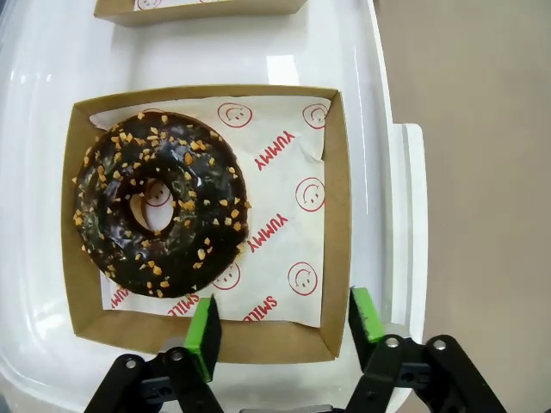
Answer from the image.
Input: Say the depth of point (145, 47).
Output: 6.3 in or so.
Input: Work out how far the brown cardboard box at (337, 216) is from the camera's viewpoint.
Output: It's 5.8 in away.
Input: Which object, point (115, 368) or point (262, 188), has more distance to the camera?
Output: Point (262, 188) lies farther out.
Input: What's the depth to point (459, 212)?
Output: About 6.8 in.
